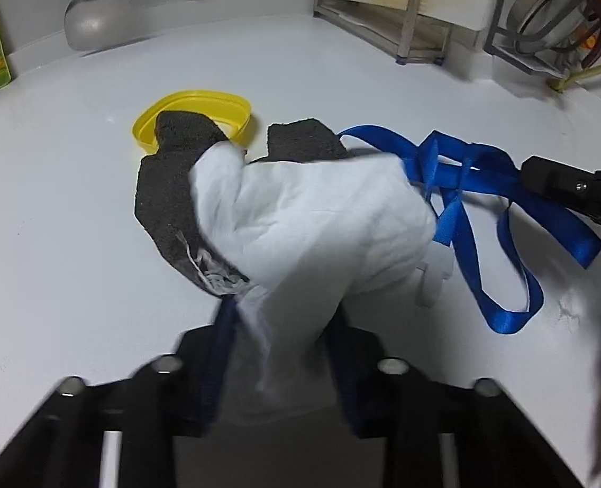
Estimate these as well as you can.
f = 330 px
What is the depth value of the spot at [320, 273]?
~0.100 meters.
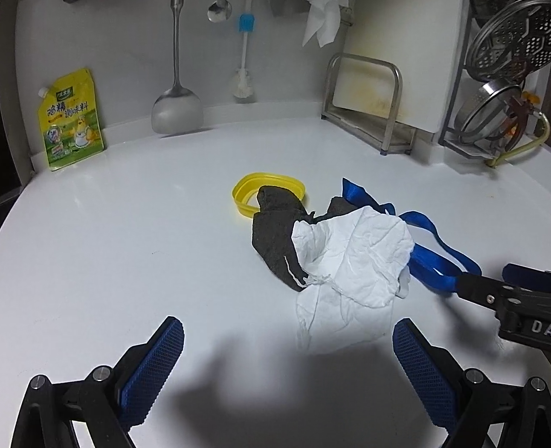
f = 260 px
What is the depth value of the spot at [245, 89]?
~0.485 meters.
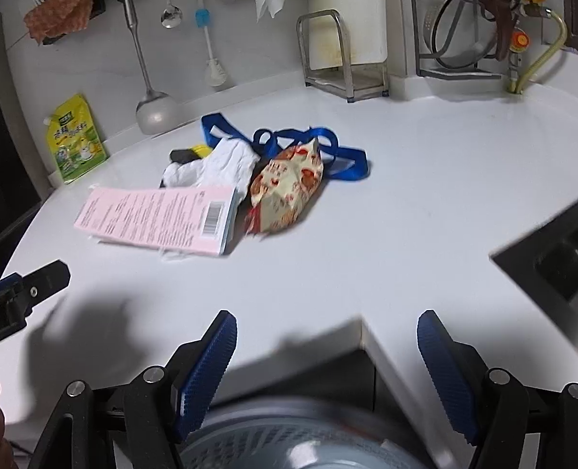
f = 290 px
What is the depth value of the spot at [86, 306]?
~0.210 meters.
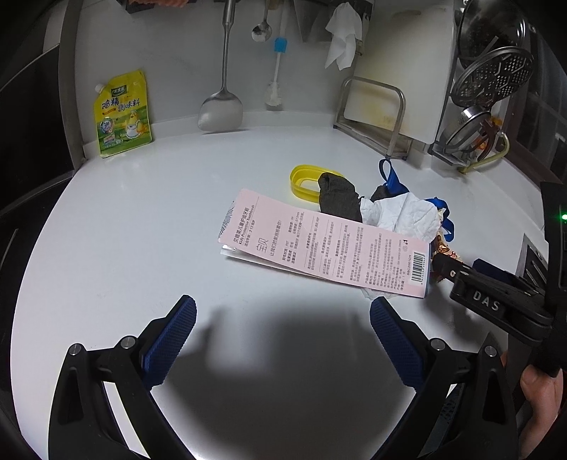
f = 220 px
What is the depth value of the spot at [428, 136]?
~0.332 meters.
